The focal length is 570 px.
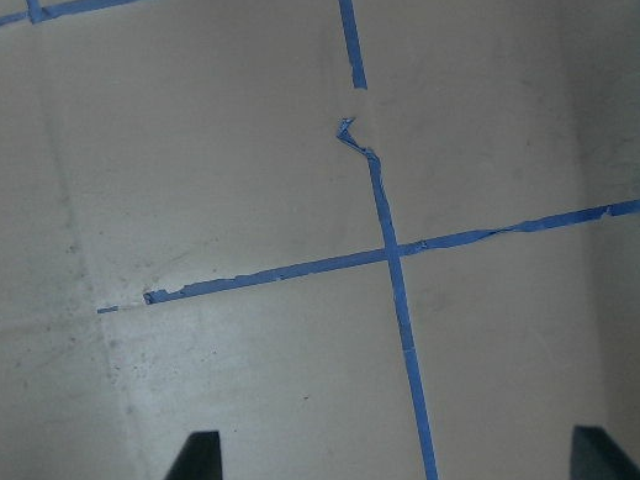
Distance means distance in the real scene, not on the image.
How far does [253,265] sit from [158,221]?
0.280ft

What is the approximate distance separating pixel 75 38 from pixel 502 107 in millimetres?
343

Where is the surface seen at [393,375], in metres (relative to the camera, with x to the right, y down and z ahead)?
(0.063, 0.115, 0.484)

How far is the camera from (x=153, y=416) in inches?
19.73

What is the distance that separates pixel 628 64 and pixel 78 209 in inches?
18.06

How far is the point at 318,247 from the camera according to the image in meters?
0.472

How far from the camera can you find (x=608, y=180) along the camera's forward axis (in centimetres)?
45.0

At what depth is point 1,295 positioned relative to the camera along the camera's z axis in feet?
1.618

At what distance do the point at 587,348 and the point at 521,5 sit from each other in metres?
0.287

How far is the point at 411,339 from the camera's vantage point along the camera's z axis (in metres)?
0.478

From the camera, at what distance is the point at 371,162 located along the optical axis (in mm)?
459

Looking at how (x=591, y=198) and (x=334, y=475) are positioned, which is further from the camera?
(x=334, y=475)

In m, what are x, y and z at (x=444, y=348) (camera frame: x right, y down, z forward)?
(0.105, 0.092, 0.478)

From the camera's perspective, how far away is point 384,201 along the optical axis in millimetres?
464

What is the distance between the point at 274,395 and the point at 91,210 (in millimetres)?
216

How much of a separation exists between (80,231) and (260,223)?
0.148 m

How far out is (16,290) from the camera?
492mm

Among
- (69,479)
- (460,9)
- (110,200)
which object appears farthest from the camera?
(69,479)

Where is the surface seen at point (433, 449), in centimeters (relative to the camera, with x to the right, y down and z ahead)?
(9.8, 18.2, 49.1)

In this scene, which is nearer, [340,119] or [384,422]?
[340,119]

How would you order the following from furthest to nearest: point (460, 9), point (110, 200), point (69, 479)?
point (69, 479) → point (110, 200) → point (460, 9)

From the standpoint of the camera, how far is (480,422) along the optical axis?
485 mm

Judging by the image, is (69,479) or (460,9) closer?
(460,9)
